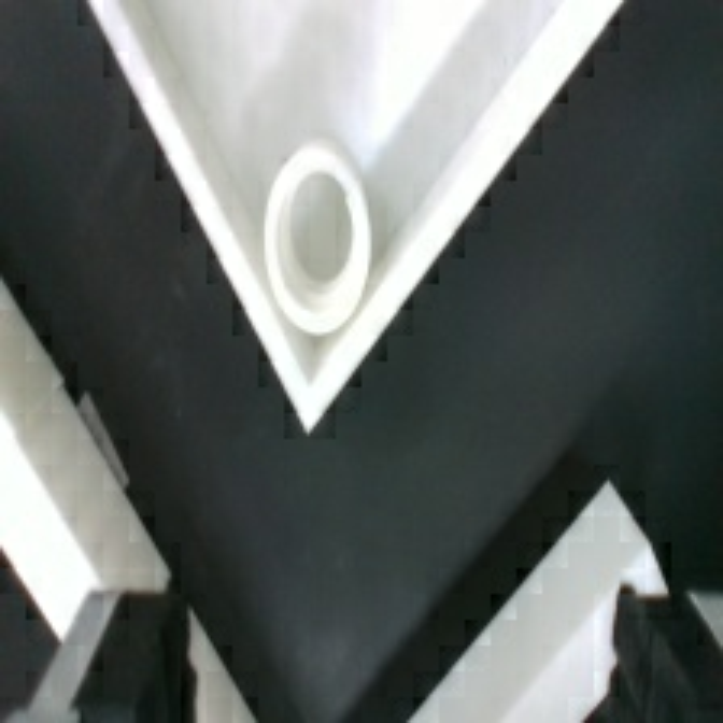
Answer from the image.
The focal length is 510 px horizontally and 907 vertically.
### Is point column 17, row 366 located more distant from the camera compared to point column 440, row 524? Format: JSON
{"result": false}

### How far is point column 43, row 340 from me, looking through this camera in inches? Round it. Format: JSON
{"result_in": 7}

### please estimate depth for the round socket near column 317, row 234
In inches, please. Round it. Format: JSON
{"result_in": 7}

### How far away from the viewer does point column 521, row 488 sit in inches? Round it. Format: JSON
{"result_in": 8}

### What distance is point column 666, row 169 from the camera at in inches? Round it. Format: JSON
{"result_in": 7}

